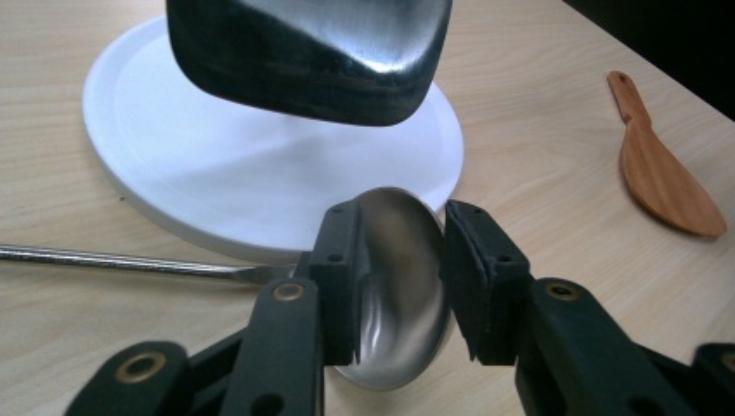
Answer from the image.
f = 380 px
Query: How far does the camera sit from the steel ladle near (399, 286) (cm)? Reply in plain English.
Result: Measured from the camera, the steel ladle near (399, 286) is 11.1 cm away.
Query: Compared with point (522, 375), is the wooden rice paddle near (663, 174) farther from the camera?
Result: yes
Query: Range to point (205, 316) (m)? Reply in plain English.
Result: Point (205, 316) appears at a camera distance of 0.146 m.
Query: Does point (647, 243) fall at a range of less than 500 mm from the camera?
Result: yes
